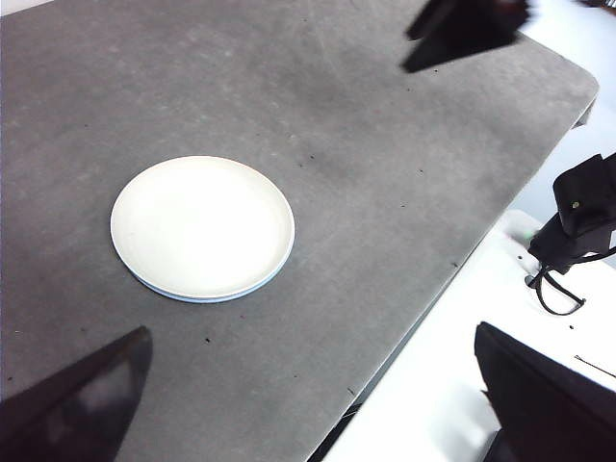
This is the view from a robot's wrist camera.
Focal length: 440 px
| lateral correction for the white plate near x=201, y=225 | Left |
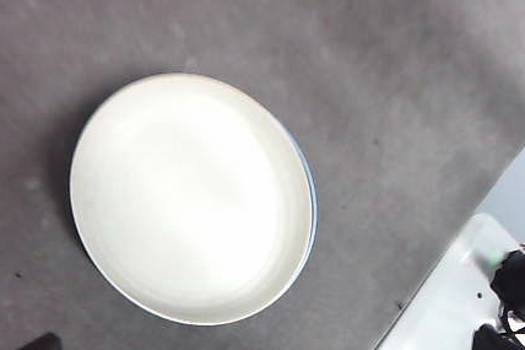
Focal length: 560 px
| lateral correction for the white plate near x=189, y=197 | Left |
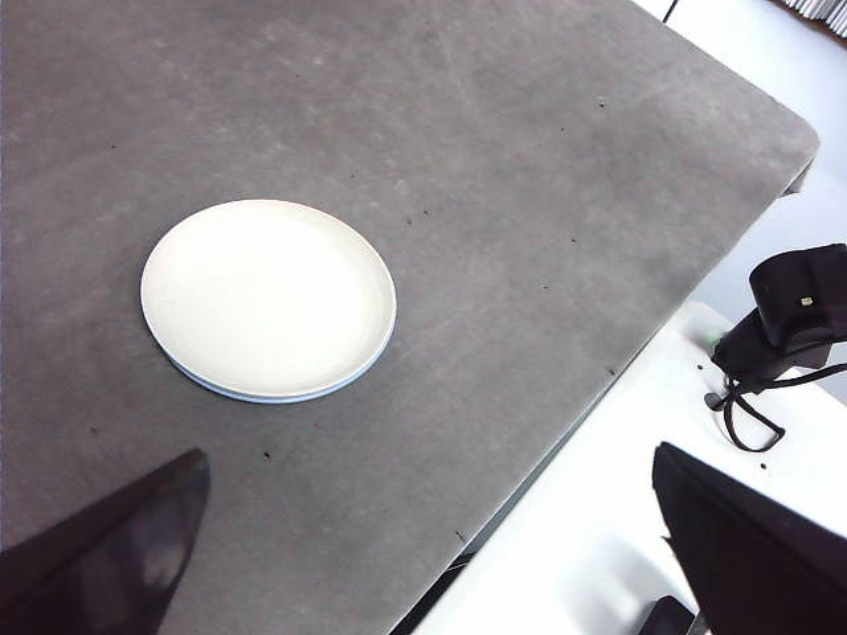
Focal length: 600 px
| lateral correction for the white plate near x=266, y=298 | Left |
